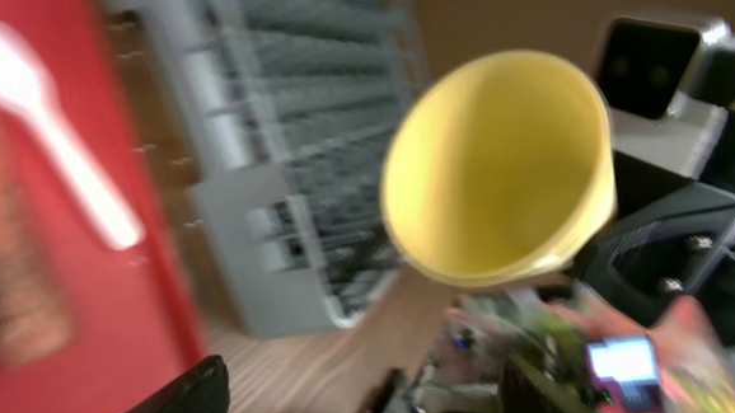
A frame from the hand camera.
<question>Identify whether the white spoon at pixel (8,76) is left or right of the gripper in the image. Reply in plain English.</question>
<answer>Confirmed: left.</answer>
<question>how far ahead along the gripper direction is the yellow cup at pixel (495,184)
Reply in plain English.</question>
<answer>Approximately 8.4cm.</answer>
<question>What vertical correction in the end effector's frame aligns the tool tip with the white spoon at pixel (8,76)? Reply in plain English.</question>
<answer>It's 4.6cm up.</answer>
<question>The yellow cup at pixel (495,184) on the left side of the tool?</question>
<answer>nope</answer>
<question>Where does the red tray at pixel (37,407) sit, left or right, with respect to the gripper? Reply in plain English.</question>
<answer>Left, no doubt.</answer>
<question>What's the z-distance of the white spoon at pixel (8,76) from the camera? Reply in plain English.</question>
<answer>It's 25.3cm away.</answer>
